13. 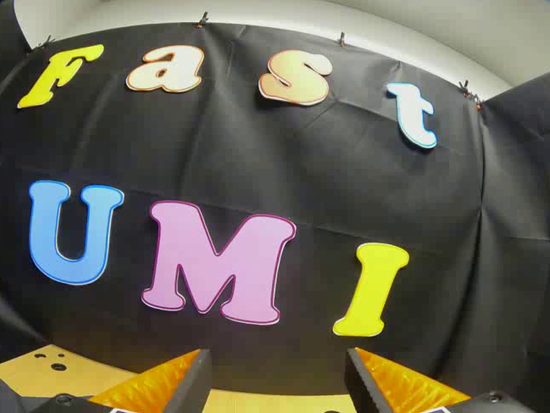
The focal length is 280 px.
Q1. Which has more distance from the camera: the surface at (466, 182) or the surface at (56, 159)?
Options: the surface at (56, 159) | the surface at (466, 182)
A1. the surface at (466, 182)

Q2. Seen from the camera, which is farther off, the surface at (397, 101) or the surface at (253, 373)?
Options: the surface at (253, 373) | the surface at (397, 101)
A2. the surface at (397, 101)

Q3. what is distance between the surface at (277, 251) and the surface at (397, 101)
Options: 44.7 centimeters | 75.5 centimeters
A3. 75.5 centimeters

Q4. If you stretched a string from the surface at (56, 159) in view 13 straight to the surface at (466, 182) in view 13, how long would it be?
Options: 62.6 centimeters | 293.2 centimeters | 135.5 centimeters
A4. 135.5 centimeters

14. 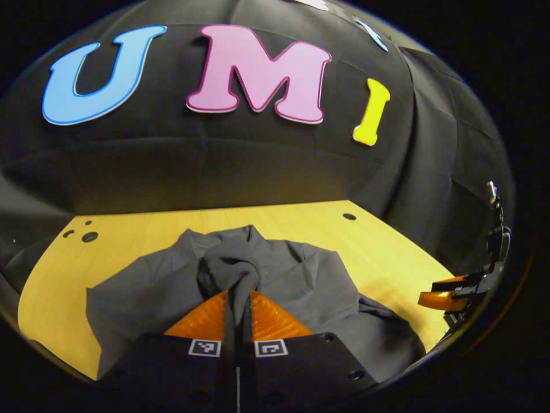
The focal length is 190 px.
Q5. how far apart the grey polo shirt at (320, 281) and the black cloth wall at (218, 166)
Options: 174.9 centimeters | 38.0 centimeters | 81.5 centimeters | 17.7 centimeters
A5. 38.0 centimeters

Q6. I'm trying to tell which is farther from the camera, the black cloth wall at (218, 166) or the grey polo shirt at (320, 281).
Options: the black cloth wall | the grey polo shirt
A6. the black cloth wall

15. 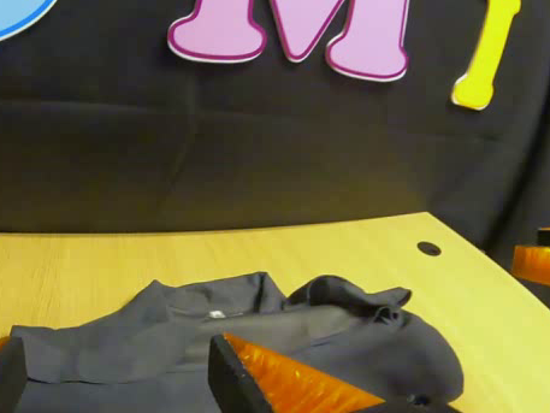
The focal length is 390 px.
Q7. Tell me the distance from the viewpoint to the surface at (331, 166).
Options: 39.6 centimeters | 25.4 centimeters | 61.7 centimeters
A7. 61.7 centimeters

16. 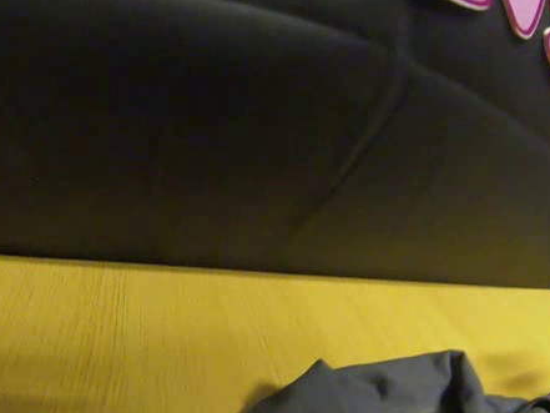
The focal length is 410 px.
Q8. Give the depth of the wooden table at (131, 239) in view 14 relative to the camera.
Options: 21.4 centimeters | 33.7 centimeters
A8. 33.7 centimeters

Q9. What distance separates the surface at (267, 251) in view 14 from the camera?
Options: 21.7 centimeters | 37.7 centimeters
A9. 37.7 centimeters

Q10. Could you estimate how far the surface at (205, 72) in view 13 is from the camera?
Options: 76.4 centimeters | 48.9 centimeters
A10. 76.4 centimeters

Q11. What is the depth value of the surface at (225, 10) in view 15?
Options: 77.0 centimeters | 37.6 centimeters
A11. 37.6 centimeters

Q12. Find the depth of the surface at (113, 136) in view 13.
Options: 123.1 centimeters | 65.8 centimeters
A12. 65.8 centimeters

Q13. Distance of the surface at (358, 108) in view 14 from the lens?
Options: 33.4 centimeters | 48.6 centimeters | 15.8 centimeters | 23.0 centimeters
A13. 48.6 centimeters

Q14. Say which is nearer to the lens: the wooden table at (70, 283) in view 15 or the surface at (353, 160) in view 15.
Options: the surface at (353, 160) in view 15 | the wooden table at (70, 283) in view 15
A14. the wooden table at (70, 283) in view 15

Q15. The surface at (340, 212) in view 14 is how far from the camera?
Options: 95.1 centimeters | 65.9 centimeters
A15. 65.9 centimeters

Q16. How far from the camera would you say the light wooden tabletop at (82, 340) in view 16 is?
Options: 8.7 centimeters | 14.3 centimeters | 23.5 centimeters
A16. 23.5 centimeters

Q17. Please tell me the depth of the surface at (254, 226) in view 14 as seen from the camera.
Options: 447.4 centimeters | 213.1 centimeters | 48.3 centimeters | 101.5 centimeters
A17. 48.3 centimeters

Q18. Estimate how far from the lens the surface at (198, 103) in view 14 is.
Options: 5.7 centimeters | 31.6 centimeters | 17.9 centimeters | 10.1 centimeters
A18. 31.6 centimeters

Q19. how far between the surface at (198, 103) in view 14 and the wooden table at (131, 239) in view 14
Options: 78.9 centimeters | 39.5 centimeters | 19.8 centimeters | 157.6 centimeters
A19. 39.5 centimeters

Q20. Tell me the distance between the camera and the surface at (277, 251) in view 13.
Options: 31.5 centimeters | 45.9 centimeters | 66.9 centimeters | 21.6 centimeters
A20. 66.9 centimeters

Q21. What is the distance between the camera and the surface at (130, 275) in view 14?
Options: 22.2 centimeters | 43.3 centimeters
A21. 22.2 centimeters

